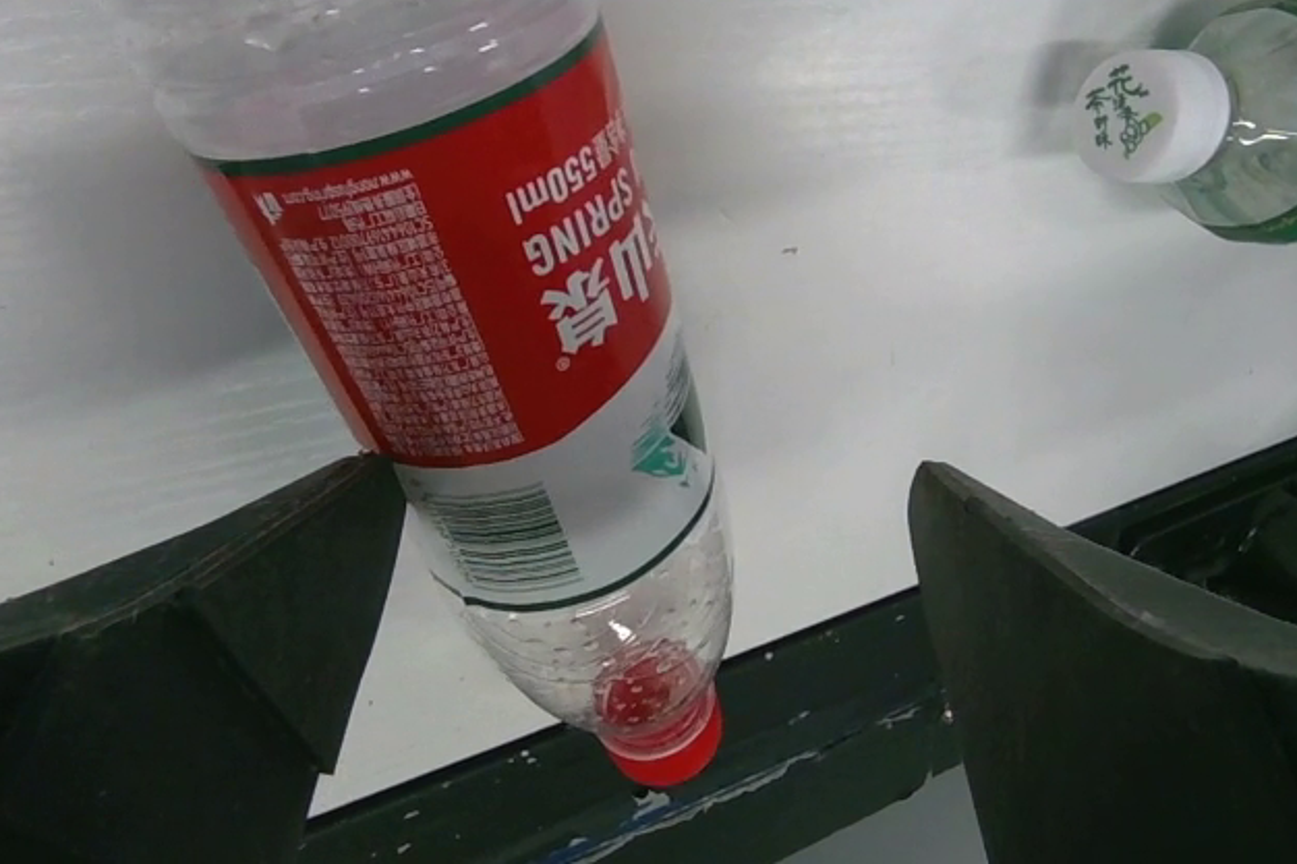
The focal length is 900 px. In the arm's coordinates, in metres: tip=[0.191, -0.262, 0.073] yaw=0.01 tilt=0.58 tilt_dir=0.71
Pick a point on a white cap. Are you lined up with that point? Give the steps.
White cap: pixel (1153, 102)
Where the gripper would land: (640, 463)
Error right in the image ~ 0.136 m
Error up in the image ~ 0.043 m
Image right, in the arm's axes = (cos(yaw), sin(yaw)) = (cos(0.01), sin(0.01)) = (1.000, 0.010)
Image up, in the arm's axes = (-sin(yaw), cos(yaw)) = (-0.010, 1.000)
Move = error right * image right + error up * image up = 0.136 * (1.000, 0.010) + 0.043 * (-0.010, 1.000) = (0.136, 0.044) m
New position = tip + move = (0.191, -0.262) + (0.136, 0.044) = (0.327, -0.218) m
Length of the move = sqrt(0.136**2 + 0.044**2) = 0.143 m
Lined up (within 0.02 m)? 0.143 >= 0.02, so no
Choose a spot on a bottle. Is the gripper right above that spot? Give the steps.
Bottle: pixel (365, 36)
Where the gripper would land: (640, 463)
Error right in the image ~ -0.033 m
Error up in the image ~ 0.072 m
Image right, in the arm's axes = (cos(yaw), sin(yaw)) = (cos(0.01), sin(0.01)) = (1.000, 0.010)
Image up, in the arm's axes = (-sin(yaw), cos(yaw)) = (-0.010, 1.000)
Move = error right * image right + error up * image up = -0.033 * (1.000, 0.010) + 0.072 * (-0.010, 1.000) = (-0.034, 0.072) m
New position = tip + move = (0.191, -0.262) + (-0.034, 0.072) = (0.157, -0.190) m
Length of the move = sqrt((-0.034)**2 + 0.072**2) = 0.080 m
Lined up (within 0.02 m)? 0.080 >= 0.02, so no
